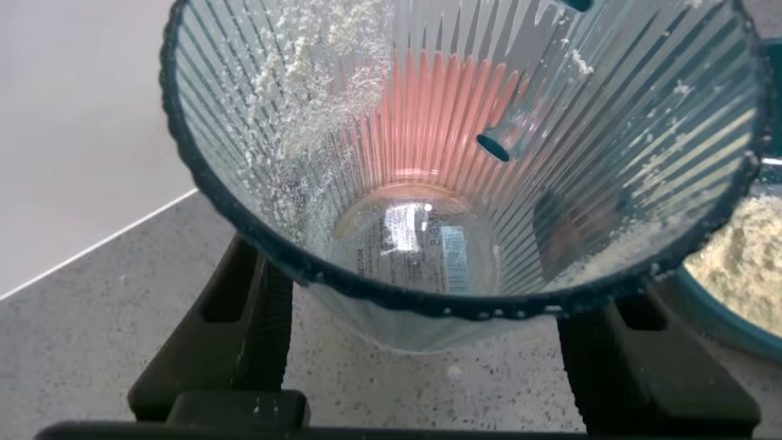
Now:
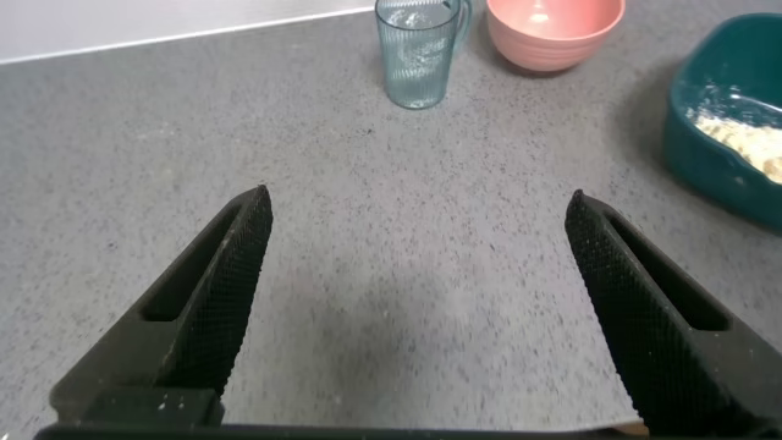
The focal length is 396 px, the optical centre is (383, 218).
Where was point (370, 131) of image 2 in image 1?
hidden
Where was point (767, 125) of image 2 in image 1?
out of view
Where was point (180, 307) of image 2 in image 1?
on the gripper
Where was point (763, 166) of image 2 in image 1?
out of view
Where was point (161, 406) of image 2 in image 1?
on the gripper
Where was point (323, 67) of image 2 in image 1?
[161, 305]
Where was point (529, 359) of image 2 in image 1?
out of view
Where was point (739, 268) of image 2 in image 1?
out of view
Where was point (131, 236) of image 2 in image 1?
out of view
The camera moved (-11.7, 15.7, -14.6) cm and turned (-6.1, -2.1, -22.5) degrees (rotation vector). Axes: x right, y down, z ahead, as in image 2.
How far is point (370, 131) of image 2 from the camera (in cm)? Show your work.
Same point in image 1: hidden, so can't triangulate
Estimated depth ≈ 44.8 cm
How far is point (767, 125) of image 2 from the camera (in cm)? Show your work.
Same point in image 1: out of view, so can't triangulate
Estimated depth ≈ 40.4 cm
